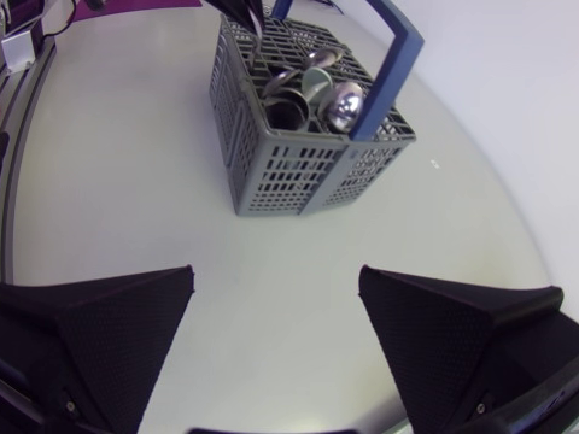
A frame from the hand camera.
The camera is separated from the spot at (425, 340) by 6.5cm.
The actual distance between the spot at (425, 340) and the basket located at (303, 169) is close to 17.2cm.
Taking depth into account, the spot at (410, 364) and the spot at (250, 117) are 18.4cm apart.
Looking at the spot at (187, 273) and the spot at (392, 176), the one further back is the spot at (392, 176).
distance from the spot at (370, 153) to the spot at (187, 273) is roughly 18.1cm
The distance from the spot at (392, 176) to the spot at (130, 159) is 34.3cm.
The distance between the lens and the basket located at (303, 169) is 21.8cm.
Seen from the camera, the spot at (130, 159) lies at a depth of 25.6cm.
